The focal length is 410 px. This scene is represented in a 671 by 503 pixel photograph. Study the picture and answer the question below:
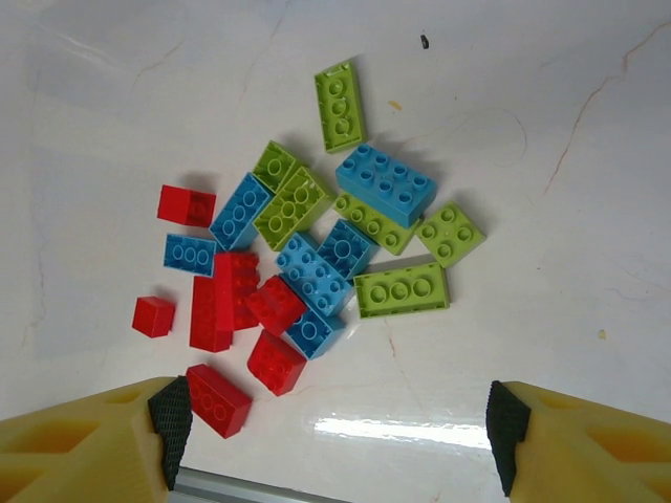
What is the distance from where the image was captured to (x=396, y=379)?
29.5 centimetres

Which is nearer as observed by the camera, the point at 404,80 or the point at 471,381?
the point at 471,381

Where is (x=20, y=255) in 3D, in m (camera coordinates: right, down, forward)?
(-0.426, 0.005, 0.555)

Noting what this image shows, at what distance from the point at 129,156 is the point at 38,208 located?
0.193 m

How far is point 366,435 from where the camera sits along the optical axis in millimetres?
305

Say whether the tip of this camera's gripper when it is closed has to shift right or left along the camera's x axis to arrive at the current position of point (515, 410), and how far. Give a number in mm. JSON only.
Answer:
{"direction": "right", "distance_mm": 35}

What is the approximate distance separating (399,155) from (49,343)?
1.621 ft

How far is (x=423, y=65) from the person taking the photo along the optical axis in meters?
0.293

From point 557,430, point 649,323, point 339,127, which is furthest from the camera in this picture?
point 339,127

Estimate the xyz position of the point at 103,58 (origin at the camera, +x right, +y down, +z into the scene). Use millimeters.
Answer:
(-269, -226, 477)

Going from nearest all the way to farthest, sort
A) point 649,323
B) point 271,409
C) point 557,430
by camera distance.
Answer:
point 557,430 < point 649,323 < point 271,409

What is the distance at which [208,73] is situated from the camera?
39.4 cm

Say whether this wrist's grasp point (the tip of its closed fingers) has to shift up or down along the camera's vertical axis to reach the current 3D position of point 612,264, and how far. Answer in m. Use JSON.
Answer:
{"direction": "up", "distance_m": 0.026}

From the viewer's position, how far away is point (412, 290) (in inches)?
11.03

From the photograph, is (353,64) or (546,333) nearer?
(546,333)

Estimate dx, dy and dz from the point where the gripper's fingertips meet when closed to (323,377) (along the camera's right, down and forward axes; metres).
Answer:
(-0.009, 0.066, 0.230)

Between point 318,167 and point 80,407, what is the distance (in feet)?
0.909

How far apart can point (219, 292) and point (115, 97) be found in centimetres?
28.7

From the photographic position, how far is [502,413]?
0.284 feet

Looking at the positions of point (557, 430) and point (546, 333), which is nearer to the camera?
point (557, 430)

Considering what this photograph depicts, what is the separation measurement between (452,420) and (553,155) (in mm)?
183

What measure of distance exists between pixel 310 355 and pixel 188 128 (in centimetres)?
25.6

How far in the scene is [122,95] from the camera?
0.457m

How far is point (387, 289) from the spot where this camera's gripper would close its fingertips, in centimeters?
20.2

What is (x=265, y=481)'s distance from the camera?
349mm

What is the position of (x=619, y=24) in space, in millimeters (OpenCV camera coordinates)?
(166, -132, 237)

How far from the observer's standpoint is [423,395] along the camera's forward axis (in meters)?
0.286
